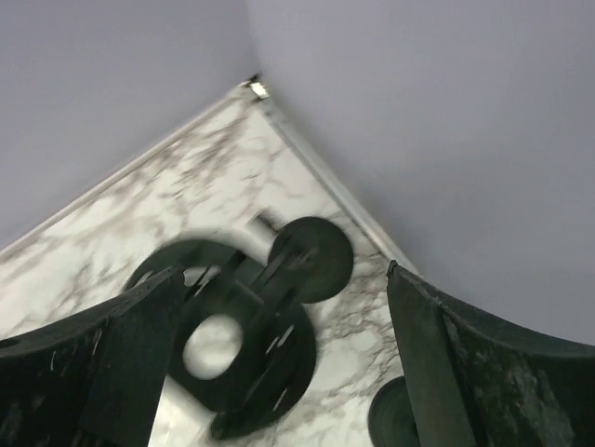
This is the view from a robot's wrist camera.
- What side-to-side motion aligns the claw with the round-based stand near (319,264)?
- Right 1.3 inches
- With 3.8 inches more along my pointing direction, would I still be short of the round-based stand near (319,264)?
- Yes
